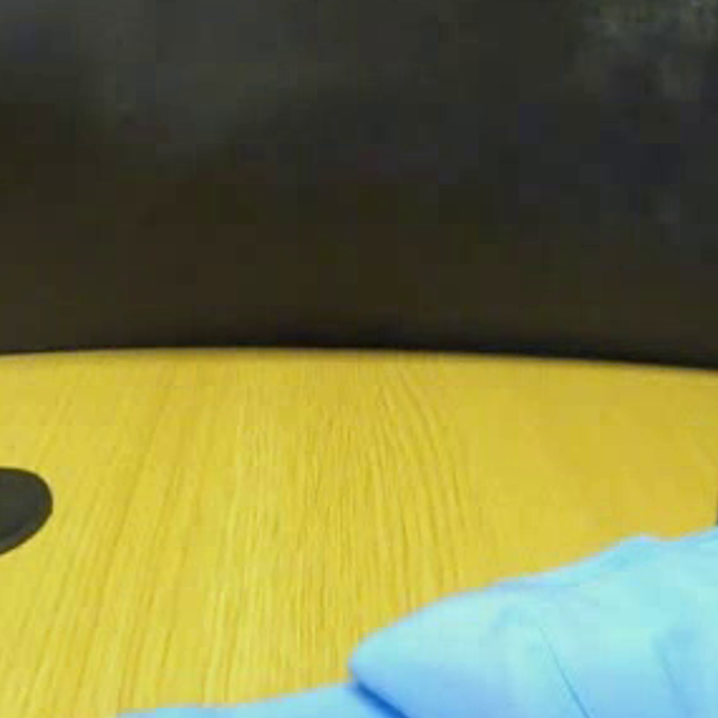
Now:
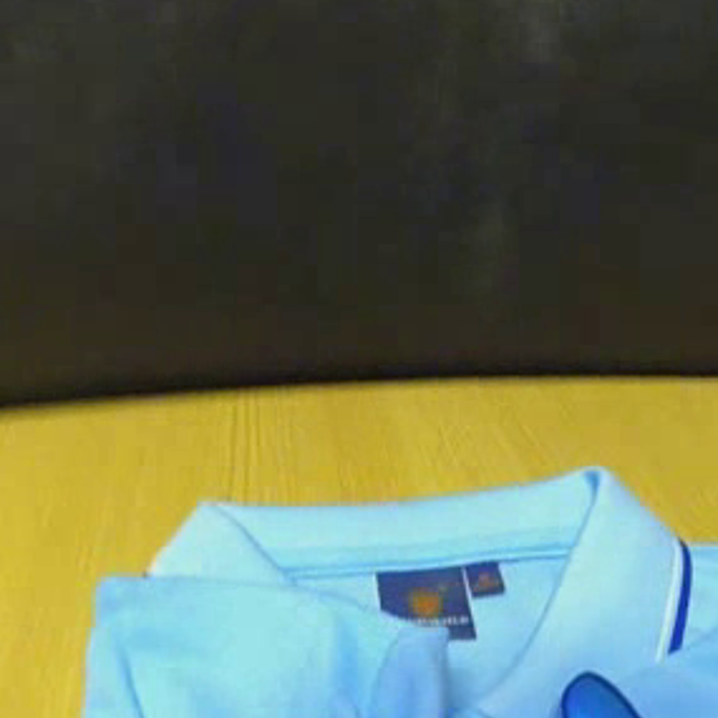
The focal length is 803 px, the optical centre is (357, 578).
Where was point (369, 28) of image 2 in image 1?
out of view
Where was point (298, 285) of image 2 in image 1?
out of view
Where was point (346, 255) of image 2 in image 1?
out of view
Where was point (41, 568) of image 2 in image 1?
[632, 496]
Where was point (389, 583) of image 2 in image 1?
out of view
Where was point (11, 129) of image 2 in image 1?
[583, 87]
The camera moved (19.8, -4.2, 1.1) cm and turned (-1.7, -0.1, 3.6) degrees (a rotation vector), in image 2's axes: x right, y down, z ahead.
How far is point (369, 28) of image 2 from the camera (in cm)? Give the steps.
In image 1: out of view, so can't triangulate
Depth: about 21.7 cm
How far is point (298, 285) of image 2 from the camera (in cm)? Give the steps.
In image 1: out of view, so can't triangulate
Depth: about 30.3 cm
